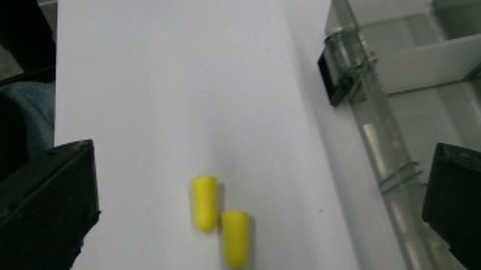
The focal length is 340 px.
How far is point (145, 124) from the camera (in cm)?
18.6
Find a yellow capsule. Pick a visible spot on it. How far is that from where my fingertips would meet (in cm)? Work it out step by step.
Where the fingertips would meet: pixel (252, 145), depth ≈ 11.2 cm
Yellow capsule: pixel (235, 218), depth ≈ 15.0 cm
Forward = object depth - fingertip depth = 15.0 - 11.2 = 3.8 cm
Right of the fingertips ≈ -0.5 cm
Down from the fingertips ≈ 3.5 cm
Total distance = √(forward² + right² + down²) = √(3.8² + (-0.5)² + 3.5²) = 5.2 cm
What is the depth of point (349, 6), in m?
0.151
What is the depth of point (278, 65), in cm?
19.2
